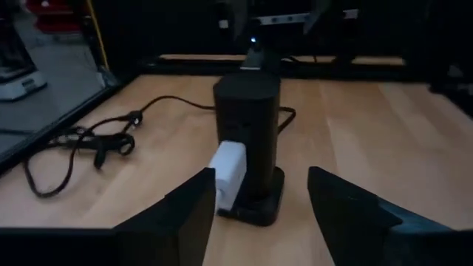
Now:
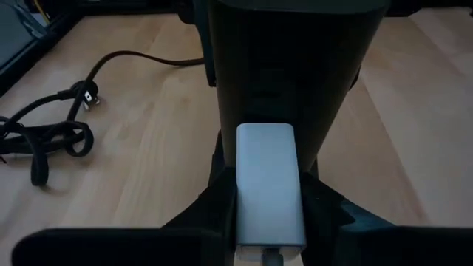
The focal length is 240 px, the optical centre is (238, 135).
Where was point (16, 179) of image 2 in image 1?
[83, 164]
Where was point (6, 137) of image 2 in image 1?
[82, 140]
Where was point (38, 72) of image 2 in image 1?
[106, 105]
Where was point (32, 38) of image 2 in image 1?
[107, 85]
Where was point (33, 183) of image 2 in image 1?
[95, 165]
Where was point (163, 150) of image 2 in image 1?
[177, 157]
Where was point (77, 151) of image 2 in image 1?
[122, 151]
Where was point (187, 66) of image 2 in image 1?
[206, 109]
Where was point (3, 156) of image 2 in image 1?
[79, 149]
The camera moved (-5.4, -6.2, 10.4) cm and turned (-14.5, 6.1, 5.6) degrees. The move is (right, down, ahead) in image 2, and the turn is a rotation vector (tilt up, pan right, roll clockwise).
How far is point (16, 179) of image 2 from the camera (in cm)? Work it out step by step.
In image 1: (83, 164)
Lens distortion: small
Corrected for the turn = (83, 164) rotated by (14.5, -6.1, -5.6) degrees = (46, 120)
Disparity in y = 120 − 179 = -59 px
Pixels from centre = 120 − 135 = -15 px
Depth = (focal length × move down − pixels from centre × move ahead) / disparity = (240 × (-6.2) − (-15) × 10.4) / (-59) = (-1488 − (-156)) / (-59) = -1332 / (-59) = 22.6 cm
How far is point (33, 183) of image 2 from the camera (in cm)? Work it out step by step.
In image 1: (95, 165)
Lens distortion: small
Corrected for the turn = (95, 165) rotated by (14.5, -6.1, -5.6) degrees = (60, 120)
Disparity in y = 120 − 183 = -63 px
Pixels from centre = 120 − 135 = -15 px
Depth = (focal length × move down − pixels from centre × move ahead) / disparity = (240 × (-6.2) − (-15) × 10.4) / (-63) = (-1488 − (-156)) / (-63) = -1332 / (-63) = 21.1 cm
